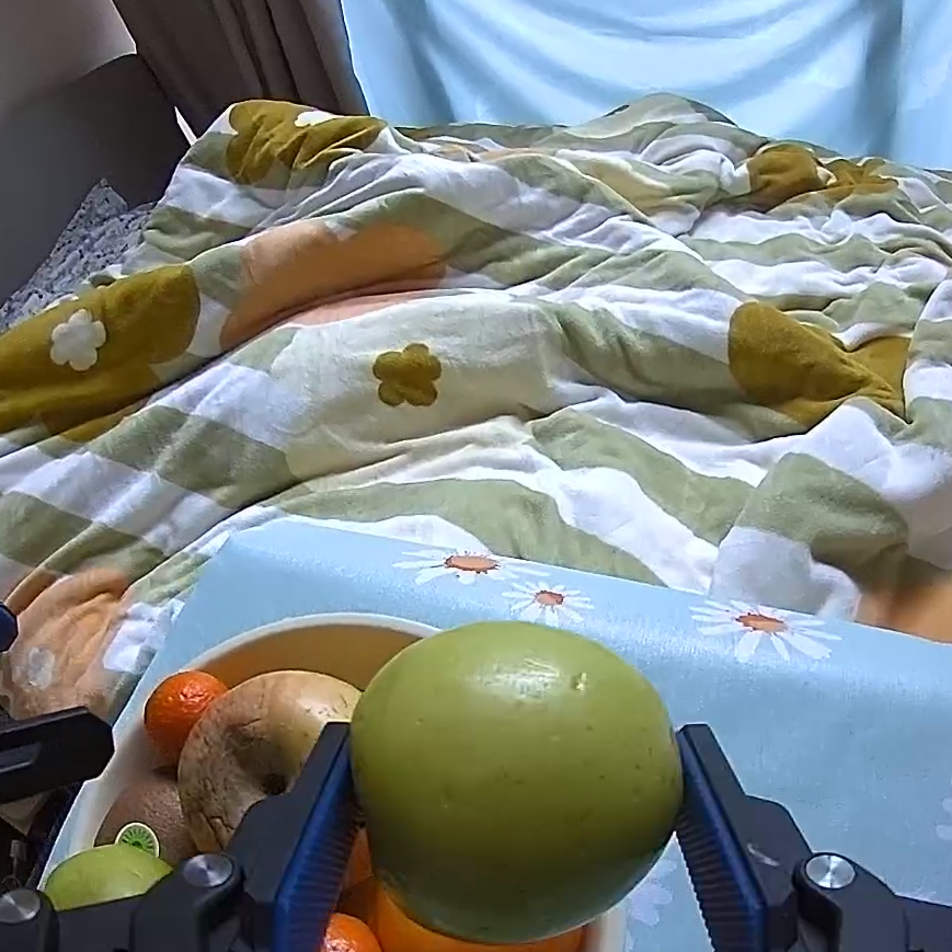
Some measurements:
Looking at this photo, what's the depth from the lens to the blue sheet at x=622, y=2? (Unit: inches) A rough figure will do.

35 in

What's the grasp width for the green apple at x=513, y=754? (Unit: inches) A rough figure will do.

2 in

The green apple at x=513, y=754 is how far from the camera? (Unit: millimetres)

94 mm

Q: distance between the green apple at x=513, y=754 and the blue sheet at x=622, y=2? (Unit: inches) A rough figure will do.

54 in

